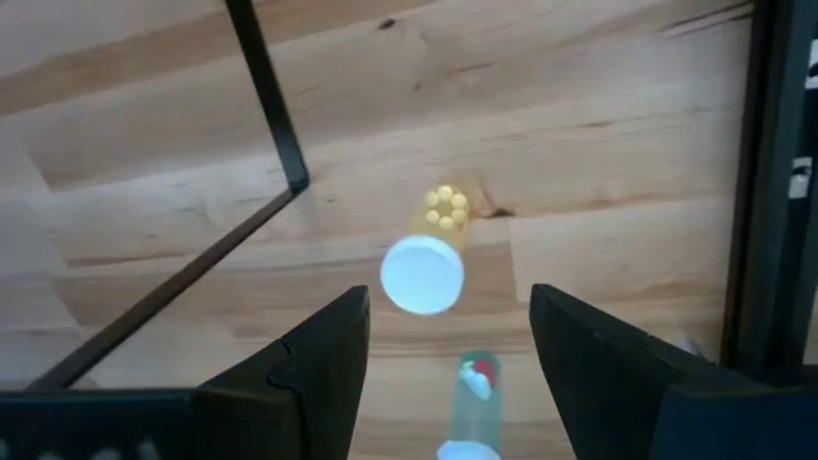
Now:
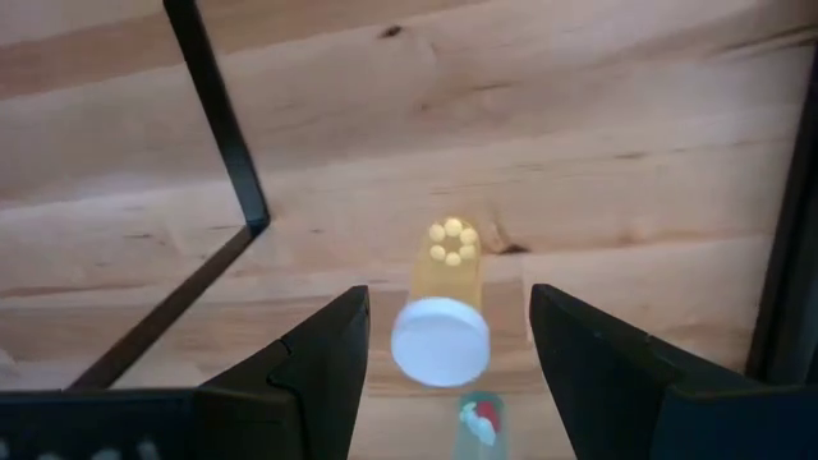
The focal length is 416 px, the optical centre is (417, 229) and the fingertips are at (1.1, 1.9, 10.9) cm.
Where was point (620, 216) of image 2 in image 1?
[593, 180]
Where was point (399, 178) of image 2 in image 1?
[400, 150]
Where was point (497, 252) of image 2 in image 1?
[485, 216]
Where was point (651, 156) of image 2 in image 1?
[615, 124]
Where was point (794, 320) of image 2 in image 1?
[753, 272]
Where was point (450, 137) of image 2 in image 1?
[440, 113]
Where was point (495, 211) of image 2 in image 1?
[481, 178]
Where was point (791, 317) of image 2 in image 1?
[752, 270]
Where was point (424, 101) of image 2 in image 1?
[418, 82]
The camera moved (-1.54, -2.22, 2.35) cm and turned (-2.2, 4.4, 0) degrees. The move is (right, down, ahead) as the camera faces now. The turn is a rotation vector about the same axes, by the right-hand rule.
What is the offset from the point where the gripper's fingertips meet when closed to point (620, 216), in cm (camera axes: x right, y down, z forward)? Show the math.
Same point in image 1: (593, 180)
Lens distortion: small
With the camera's turn undone = (593, 180) rotated by (2.2, -4.4, 0) degrees = (557, 165)
Parallax in x = 557 - 620 = -63 px
Pixels from centre = 557 - 417 = 140 px
Depth = (focal length * move right - pixels from centre * move ahead) / parallax = (416 * (-1.54) - 140 * 2.35) / (-63) = (-640.64 - 329) / (-63) = -969.64 / (-63) = 15.4 cm
Right of the camera = (x - centre x) * depth / focal length = (620 - 417) * 15.4 / 416 = 7.5 cm
Down from the camera = (y - centre y) * depth / focal length = (216 - 229) * 15.4 / 416 = -0.5 cm
From the fingertips = (right, down, depth) - fingertips = (7.5, -0.5, 15.4) - (1.1, 1.9, 10.9) = (6.4, -2.4, 4.5) cm
Between the fingers? no
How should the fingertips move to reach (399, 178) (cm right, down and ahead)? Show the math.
Same point in image 1: (400, 150)
Lens distortion: small
With the camera's turn undone = (400, 150) rotated by (2.2, -4.4, 0) degrees = (368, 133)
Parallax in y = 133 - 178 = -45 px
Pixels from centre = 133 - 229 = -96 px
Depth = (focal length * move down - pixels from centre * move ahead) / parallax = (416 * (-2.22) - (-96) * 2.35) / (-45) = (-923.52 - (-225.6)) / (-45) = -697.92 / (-45) = 15.5 cm
Right of the camera = (x - centre x) * depth / focal length = (399 - 417) * 15.5 / 416 = -0.7 cm
Down from the camera = (y - centre y) * depth / focal length = (178 - 229) * 15.5 / 416 = -1.9 cm
From the fingertips = (right, down, depth) - fingertips = (-0.7, -1.9, 15.5) - (1.1, 1.9, 10.9) = (-1.8, -3.8, 4.6) cm
Between the fingers? no
